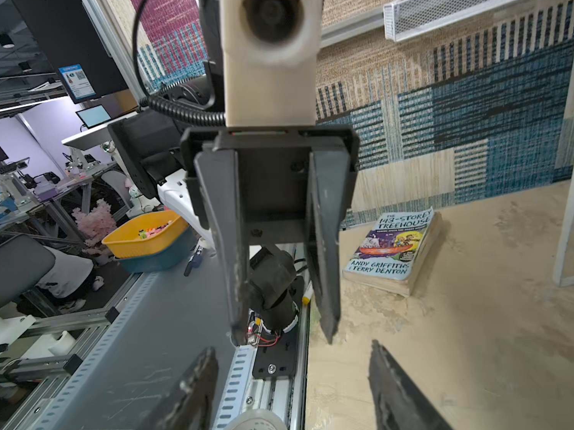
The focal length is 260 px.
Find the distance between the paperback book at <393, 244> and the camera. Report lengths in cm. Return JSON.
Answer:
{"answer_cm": 50.8}
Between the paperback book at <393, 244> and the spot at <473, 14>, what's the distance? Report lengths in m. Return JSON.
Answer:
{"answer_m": 0.371}
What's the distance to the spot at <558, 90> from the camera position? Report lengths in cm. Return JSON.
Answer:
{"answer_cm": 51.3}
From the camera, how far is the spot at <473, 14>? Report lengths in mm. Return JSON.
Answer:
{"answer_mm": 396}
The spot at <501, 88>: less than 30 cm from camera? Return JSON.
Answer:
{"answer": false}
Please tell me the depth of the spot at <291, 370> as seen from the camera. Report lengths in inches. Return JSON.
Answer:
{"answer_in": 15.6}
